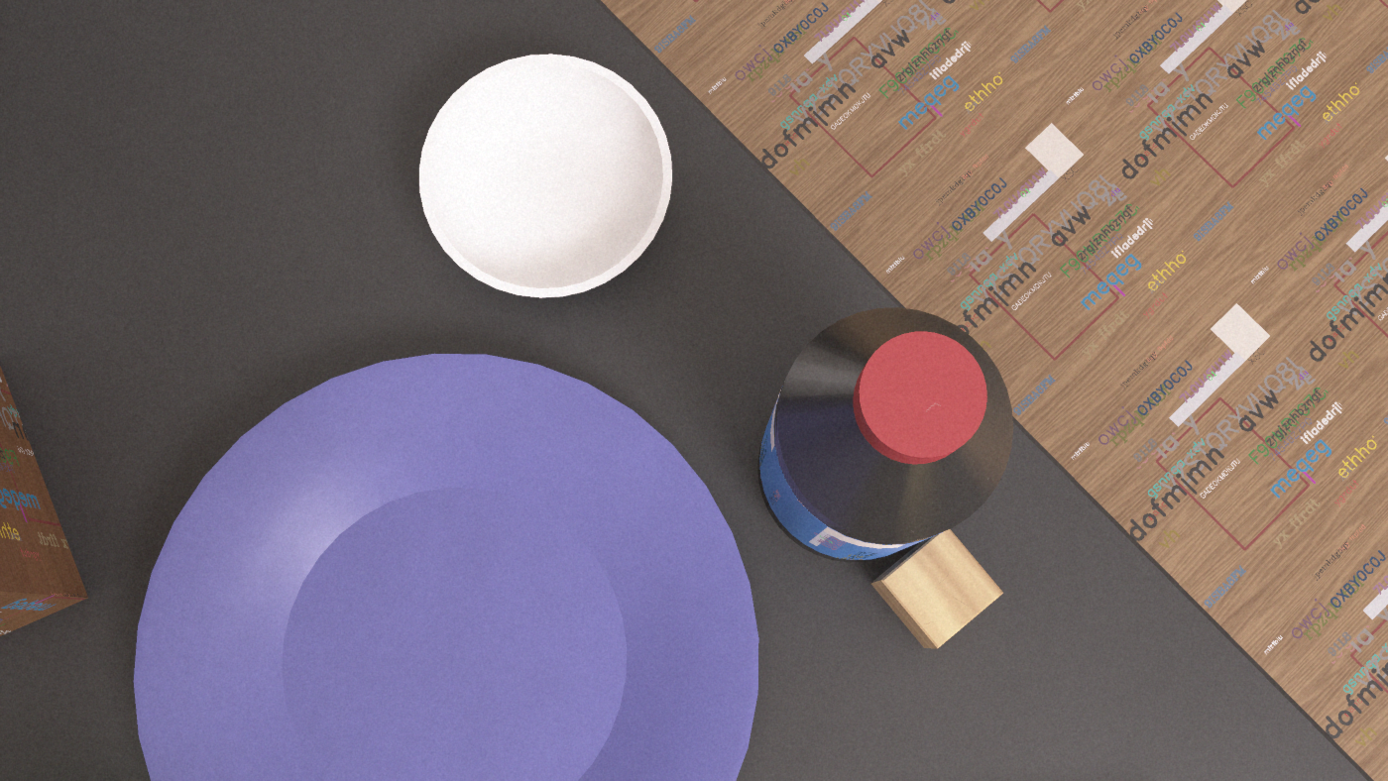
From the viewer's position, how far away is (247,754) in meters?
0.473

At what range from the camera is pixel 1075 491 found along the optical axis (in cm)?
49.9

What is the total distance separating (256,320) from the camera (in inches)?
19.95

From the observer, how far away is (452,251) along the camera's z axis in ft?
1.590

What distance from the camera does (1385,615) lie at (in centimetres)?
135.5

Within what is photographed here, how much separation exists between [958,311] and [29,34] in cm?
100.0

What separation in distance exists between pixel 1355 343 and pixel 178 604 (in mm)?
1214

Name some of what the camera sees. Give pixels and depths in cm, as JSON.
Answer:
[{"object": "bottle", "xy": [884, 435], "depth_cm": 34.8}, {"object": "block", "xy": [937, 589], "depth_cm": 46.6}]

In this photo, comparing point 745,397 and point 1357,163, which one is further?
point 1357,163

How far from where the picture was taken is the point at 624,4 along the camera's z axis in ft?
4.748

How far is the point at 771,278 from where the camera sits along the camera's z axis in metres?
0.510

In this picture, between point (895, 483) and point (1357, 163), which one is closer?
point (895, 483)

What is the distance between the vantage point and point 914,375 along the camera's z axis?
35.0 centimetres

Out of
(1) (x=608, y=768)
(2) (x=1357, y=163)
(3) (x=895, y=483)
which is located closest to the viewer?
(3) (x=895, y=483)

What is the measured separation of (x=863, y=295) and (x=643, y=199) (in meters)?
0.081

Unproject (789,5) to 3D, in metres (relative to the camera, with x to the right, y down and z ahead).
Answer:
(0.093, -0.373, 1.448)

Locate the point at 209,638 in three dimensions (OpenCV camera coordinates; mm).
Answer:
(-154, 79, 477)

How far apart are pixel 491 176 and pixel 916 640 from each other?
21.2cm
